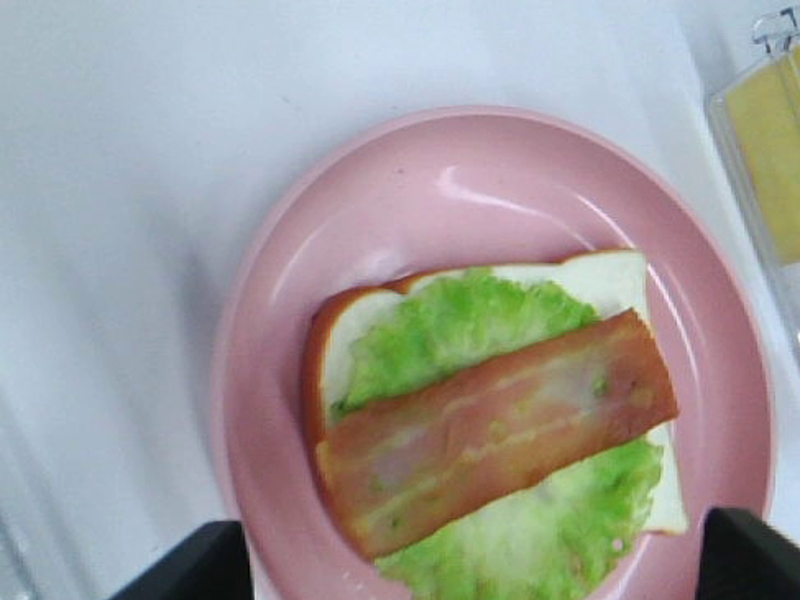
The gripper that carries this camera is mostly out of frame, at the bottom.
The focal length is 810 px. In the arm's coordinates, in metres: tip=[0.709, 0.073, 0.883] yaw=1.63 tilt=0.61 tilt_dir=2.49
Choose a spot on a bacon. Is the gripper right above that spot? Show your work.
Bacon: at (419, 459)
Going straight down, the gripper lands at: (271, 499)
Error right in the picture ~ 0.041 m
Error up in the picture ~ 0.013 m
Picture right, in the arm's axes = (cos(yaw), sin(yaw)) = (cos(1.63), sin(1.63)) = (-0.059, 0.998)
Picture up, in the arm's axes = (-sin(yaw), cos(yaw)) = (-0.998, -0.059)
Move = error right * picture right + error up * picture up = 0.041 * (-0.059, 0.998) + 0.013 * (-0.998, -0.059) = (-0.015, 0.040) m
New position = tip + move = (0.709, 0.073) + (-0.015, 0.040) = (0.694, 0.113) m
Distance to move = sqrt((-0.015)**2 + 0.040**2) = 0.043 m
Lined up (within 0.02 m)? 0.043 >= 0.02, so no
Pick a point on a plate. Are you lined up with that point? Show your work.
Plate: at (464, 184)
Going straight down, the gripper lands at: (271, 499)
Error right in the picture ~ 0.068 m
Error up in the picture ~ 0.108 m
Picture right, in the arm's axes = (cos(yaw), sin(yaw)) = (cos(1.63), sin(1.63)) = (-0.059, 0.998)
Picture up, in the arm's axes = (-sin(yaw), cos(yaw)) = (-0.998, -0.059)
Move = error right * picture right + error up * picture up = 0.068 * (-0.059, 0.998) + 0.108 * (-0.998, -0.059) = (-0.112, 0.061) m
New position = tip + move = (0.709, 0.073) + (-0.112, 0.061) = (0.597, 0.134) m
Distance to move = sqrt((-0.112)**2 + 0.061**2) = 0.128 m
Lined up (within 0.02 m)? 0.128 >= 0.02, so no
